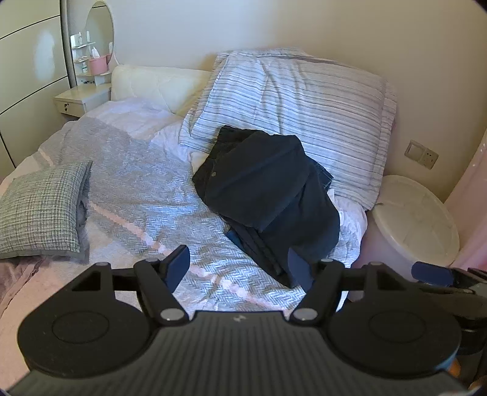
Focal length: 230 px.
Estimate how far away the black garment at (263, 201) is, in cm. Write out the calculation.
Physical size ≈ 27.8 cm
Edges: (233, 229), (311, 159)
Apparent size = sqrt((311 - 233)^2 + (229 - 159)^2) = 105 px
Depth = focal length * physical size / apparent size = 230 * 27.8 / 105 = 60.9 cm
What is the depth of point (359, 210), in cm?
72.2
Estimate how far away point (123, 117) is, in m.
0.874
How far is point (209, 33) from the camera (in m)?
0.902
